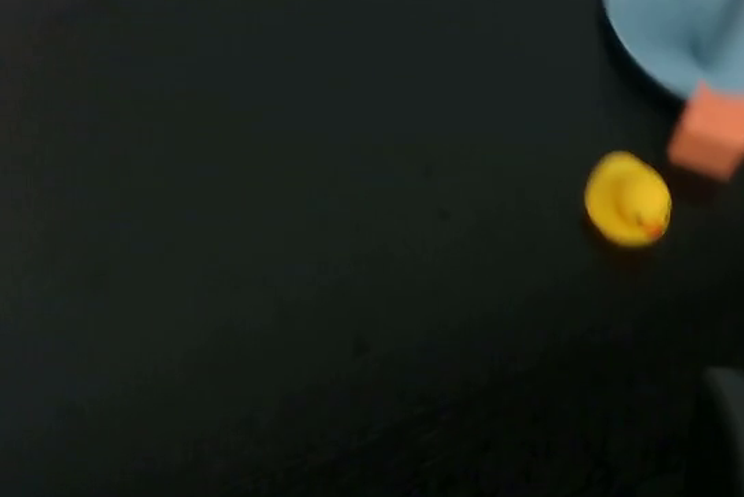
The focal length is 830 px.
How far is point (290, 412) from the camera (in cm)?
43.5
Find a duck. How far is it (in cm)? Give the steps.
Location: (628, 197)
Edges: (594, 168), (663, 236)
Apparent size = √((663 - 594)² + (236 - 168)²) = 97 px
Physical size ≈ 5.7 cm
Depth = focal length · physical size / apparent size = 830 · 5.7 / 97 = 48.8 cm
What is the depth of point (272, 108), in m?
0.532
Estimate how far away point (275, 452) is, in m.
0.425
